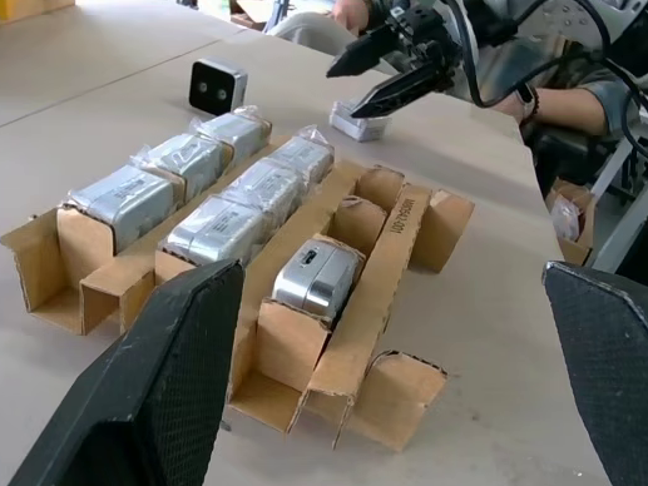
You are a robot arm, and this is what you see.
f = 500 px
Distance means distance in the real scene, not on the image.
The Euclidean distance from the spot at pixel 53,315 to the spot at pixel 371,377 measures 13.2 centimeters.
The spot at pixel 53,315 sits 20.5 centimeters from the camera.
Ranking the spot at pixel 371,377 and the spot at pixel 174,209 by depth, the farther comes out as the spot at pixel 174,209.
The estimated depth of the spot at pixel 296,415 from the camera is 17.6 centimeters.
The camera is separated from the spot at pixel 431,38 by 36.5 centimeters.
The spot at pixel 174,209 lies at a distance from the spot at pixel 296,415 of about 11.5 centimeters.
